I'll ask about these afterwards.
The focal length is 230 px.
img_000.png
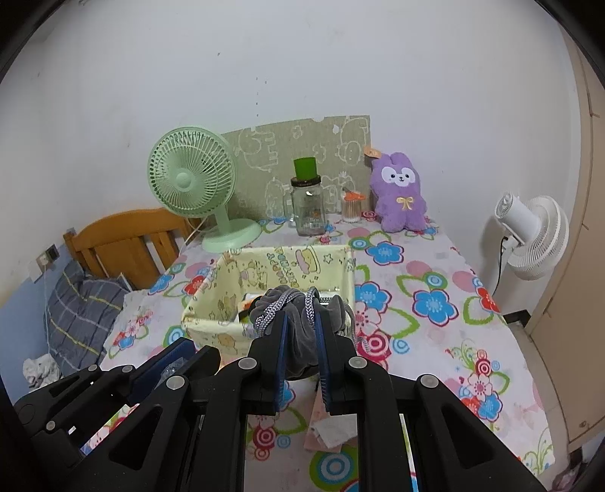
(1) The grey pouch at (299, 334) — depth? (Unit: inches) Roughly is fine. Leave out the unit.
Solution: 5
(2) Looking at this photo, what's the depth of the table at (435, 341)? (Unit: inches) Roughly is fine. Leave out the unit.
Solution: 11
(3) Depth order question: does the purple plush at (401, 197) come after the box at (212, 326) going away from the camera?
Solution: yes
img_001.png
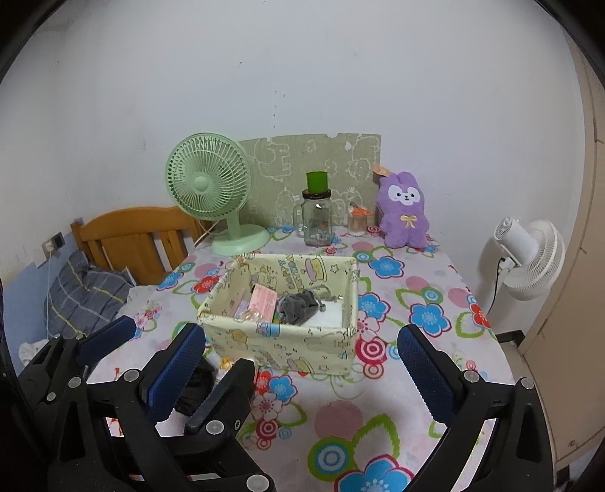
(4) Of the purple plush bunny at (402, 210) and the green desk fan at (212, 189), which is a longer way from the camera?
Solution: purple plush bunny
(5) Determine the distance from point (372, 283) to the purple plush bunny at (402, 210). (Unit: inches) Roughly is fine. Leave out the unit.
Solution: 9
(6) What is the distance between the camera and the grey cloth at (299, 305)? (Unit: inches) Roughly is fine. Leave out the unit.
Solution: 12
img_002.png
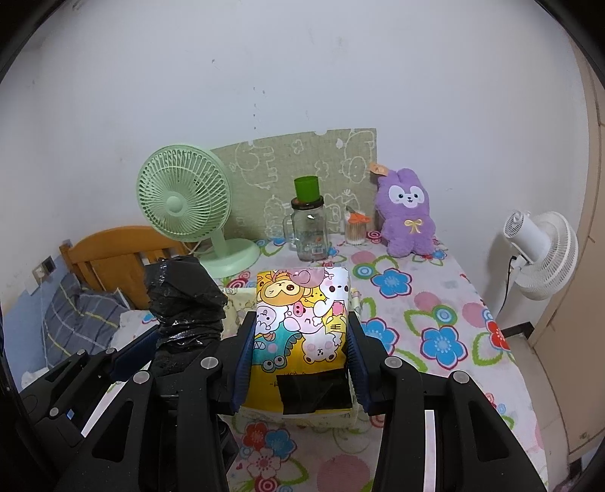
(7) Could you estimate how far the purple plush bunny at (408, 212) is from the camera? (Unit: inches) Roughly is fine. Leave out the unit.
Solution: 19
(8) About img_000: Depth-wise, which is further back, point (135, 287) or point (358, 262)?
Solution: point (135, 287)
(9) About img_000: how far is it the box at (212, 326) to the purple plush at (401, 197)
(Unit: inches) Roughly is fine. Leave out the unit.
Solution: 19
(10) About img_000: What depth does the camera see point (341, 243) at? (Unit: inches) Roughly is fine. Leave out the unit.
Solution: 21
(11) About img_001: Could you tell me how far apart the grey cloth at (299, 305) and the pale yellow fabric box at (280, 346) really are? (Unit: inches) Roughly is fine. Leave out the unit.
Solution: 3
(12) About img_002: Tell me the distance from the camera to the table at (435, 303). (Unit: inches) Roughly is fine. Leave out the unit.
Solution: 14
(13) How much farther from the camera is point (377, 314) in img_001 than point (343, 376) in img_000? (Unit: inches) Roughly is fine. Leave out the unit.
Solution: 12
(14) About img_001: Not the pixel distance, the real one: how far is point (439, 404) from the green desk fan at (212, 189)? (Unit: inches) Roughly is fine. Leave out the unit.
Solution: 20
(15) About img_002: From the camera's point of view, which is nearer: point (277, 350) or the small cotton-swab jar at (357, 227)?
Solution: point (277, 350)
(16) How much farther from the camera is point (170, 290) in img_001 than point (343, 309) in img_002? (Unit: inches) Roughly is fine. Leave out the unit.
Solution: 15
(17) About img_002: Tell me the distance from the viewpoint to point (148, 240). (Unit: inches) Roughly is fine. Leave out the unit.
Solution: 27
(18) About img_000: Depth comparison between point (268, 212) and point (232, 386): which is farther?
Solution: point (268, 212)
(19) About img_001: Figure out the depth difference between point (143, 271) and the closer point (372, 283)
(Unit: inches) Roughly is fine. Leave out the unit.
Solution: 17
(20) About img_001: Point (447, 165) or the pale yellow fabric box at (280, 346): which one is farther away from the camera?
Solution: point (447, 165)
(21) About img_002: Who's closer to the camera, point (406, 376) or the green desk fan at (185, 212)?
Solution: point (406, 376)
